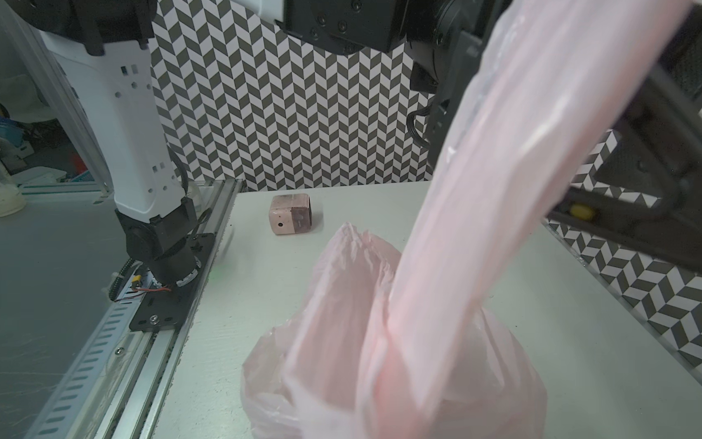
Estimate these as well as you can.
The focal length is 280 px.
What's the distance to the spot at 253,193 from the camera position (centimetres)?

71.6cm from the camera.

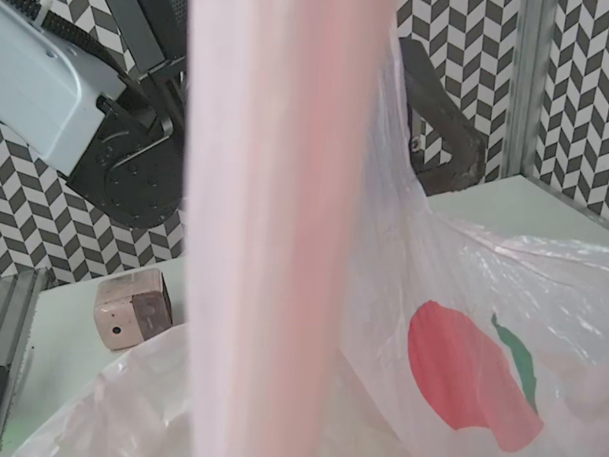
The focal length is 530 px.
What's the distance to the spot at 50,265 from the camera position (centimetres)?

71.1cm from the camera.

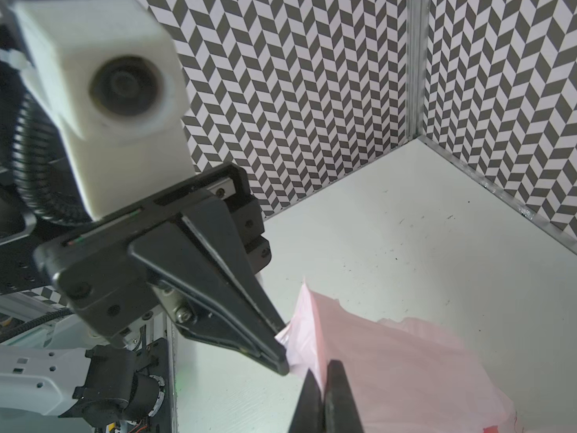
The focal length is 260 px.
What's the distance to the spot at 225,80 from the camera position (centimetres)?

51.3cm from the camera.

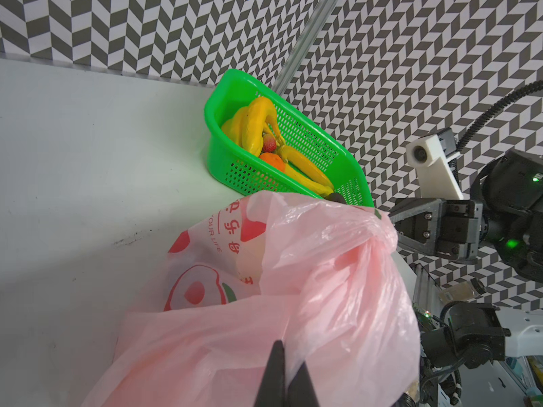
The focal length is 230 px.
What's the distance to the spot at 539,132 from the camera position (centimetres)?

49.6cm from the camera.

